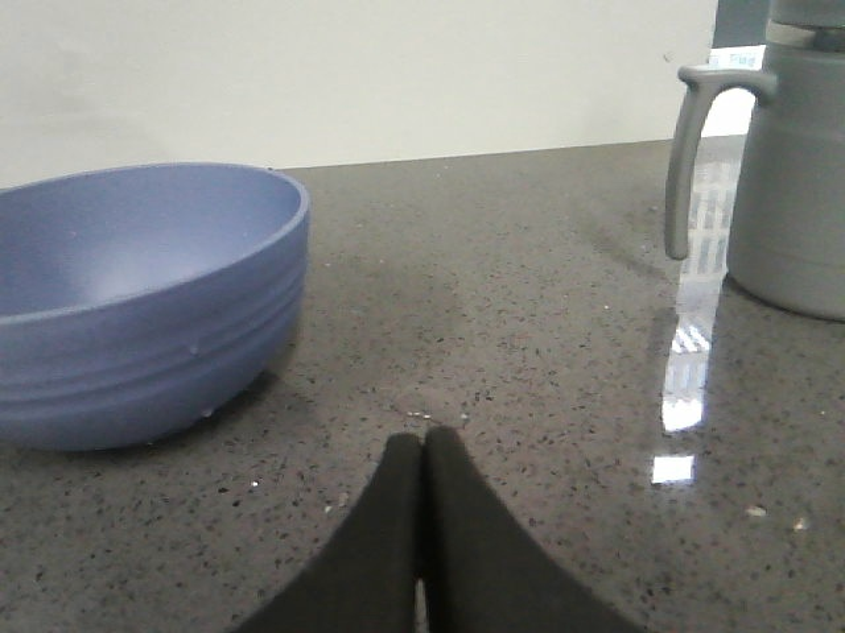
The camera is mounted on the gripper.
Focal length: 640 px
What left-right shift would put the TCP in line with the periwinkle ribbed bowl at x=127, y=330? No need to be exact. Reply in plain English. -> Close to 84 mm left.
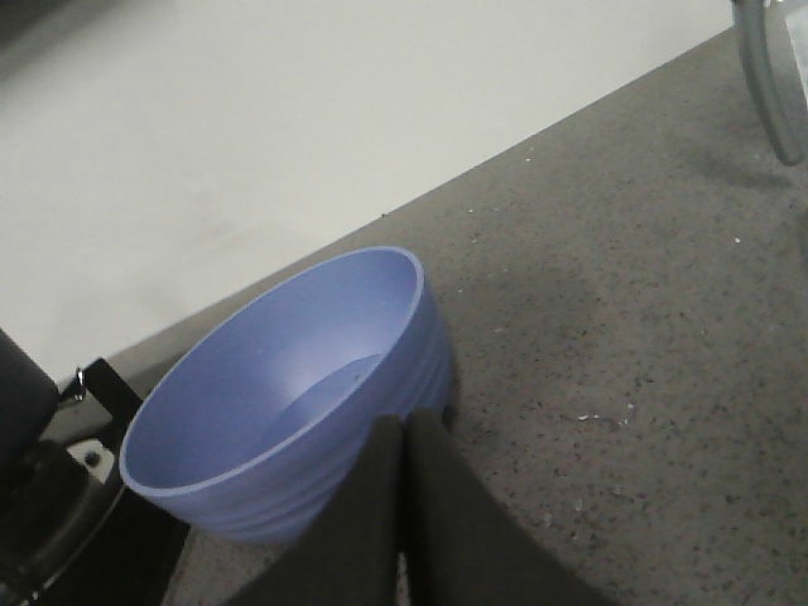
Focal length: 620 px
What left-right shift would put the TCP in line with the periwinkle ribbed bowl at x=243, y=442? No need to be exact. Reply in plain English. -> Close to 85 mm left.
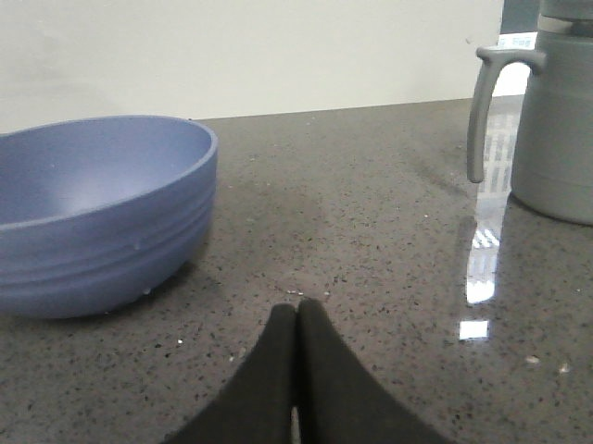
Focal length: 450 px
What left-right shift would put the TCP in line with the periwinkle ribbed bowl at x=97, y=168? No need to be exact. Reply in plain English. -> Close to 137 mm left.
